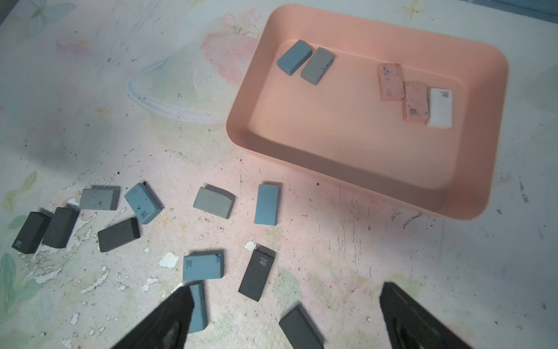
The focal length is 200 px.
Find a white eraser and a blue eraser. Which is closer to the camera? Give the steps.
White eraser: pixel (440, 98), depth ≈ 24.0 cm
Blue eraser: pixel (299, 52), depth ≈ 27.0 cm
Depths: 24.0 < 27.0
Closer to the camera: white eraser
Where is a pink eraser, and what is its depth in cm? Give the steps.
Pixel: (390, 75)
Edge pixels: (388, 63), (393, 101)
Size in pixels = √((393 - 388)² + (101 - 63)²) = 38 px
Actual size ≈ 4.8 cm
Depth = focal length × actual size / size in pixels = 200 × 4.8 / 38 = 25.3 cm
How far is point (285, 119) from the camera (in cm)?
26.2
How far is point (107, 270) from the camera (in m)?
0.24
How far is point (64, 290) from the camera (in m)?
0.24
